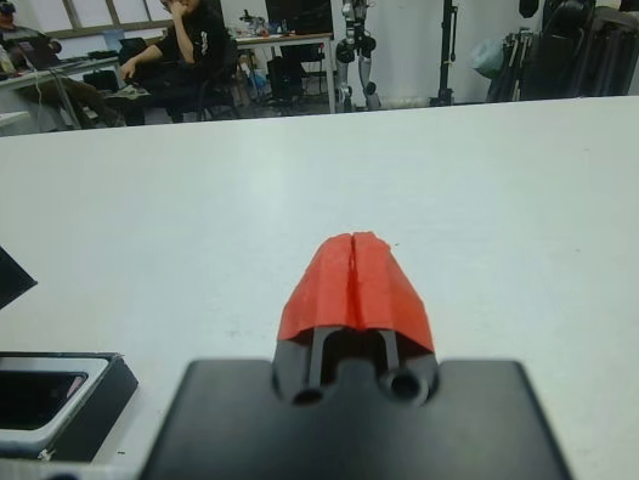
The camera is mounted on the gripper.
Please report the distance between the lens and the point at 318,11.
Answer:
~2.93 meters.
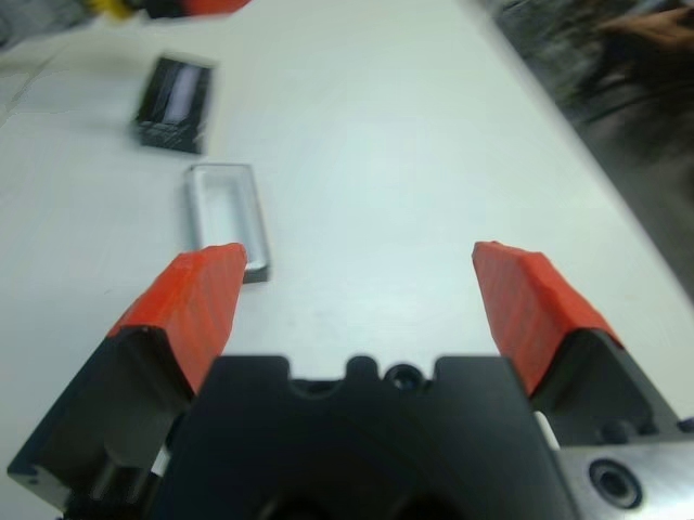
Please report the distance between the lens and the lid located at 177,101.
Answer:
~0.28 meters.
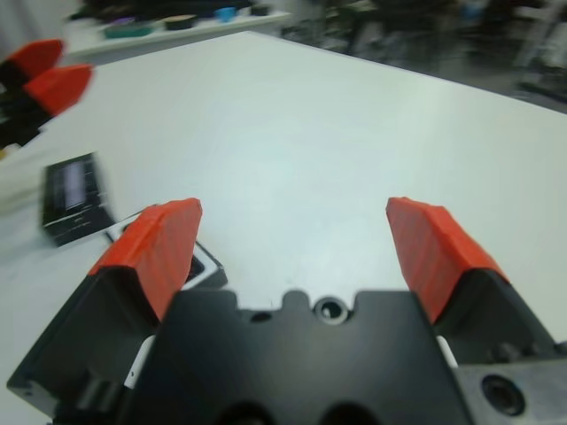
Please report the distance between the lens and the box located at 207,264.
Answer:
~0.20 meters.
